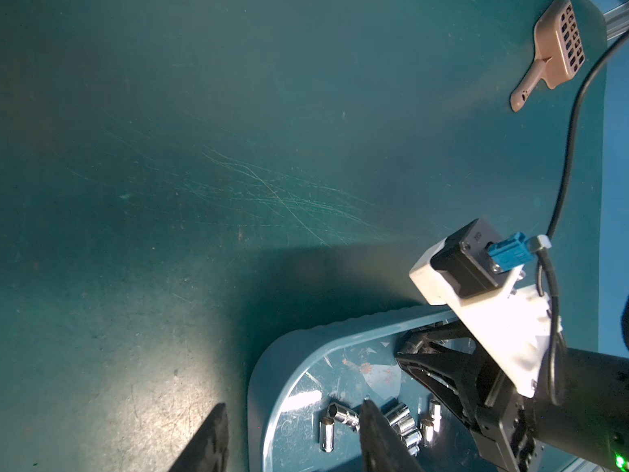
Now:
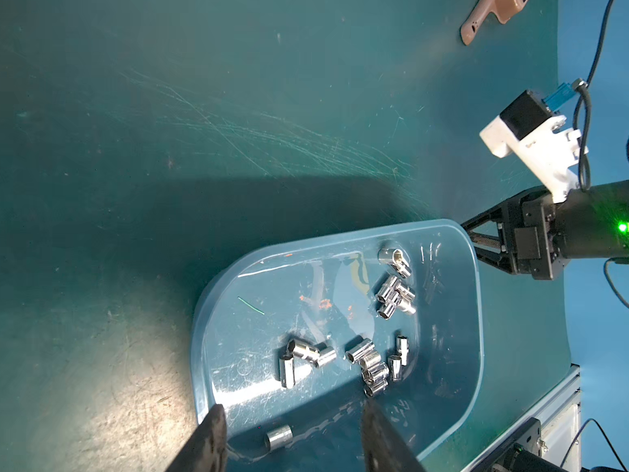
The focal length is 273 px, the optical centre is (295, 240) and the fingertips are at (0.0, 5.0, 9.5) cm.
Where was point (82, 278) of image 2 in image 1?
[157, 342]
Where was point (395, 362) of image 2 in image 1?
[427, 428]
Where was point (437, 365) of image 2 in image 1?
[464, 438]
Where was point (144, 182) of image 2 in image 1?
[217, 254]
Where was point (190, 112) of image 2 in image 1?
[261, 188]
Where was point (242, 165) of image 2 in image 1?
[302, 235]
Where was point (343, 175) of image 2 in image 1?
[391, 241]
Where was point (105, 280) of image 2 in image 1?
[176, 344]
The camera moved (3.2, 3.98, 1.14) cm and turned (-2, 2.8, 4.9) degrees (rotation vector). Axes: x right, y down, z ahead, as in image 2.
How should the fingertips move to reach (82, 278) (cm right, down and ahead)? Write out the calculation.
In image 1: (157, 342)
Lens distortion: small
Corrected for the turn = (157, 342) rotated by (2, -2.8, -4.9) degrees = (151, 346)
Shift in x = 151 − 82 = 69 px
Pixels from centre = 151 − 295 = -144 px
Depth = (focal length × move right − pixels from centre × move ahead) / shift = (273 × 3.2 − (-144) × 1.14) / 69 = (873.6 − (-164.16)) / 69 = 1037.76 / 69 = 15.0 cm
Right of the camera ≈ -11.7 cm
Down from the camera ≈ 1.9 cm
Offset = (right, down, depth) − fingertips = (-11.7, 1.9, 15.0) − (0.0, 5.0, 9.5) = (-11.7, -3.1, 5.5) cm
Between the fingers? no
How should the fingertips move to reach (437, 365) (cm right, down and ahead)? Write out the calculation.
In image 1: (464, 438)
Lens distortion: small, but non-square pixels can throw off triangulation
Depth by eye ≈ 26.4 cm
Right of the camera ≈ 13.7 cm
Down from the camera ≈ 11.3 cm
Offset = (right, down, depth) − fingertips = (13.7, 11.3, 26.4) − (0.0, 5.0, 9.5) = (13.7, 6.3, 16.9) cm
Between the fingers? no
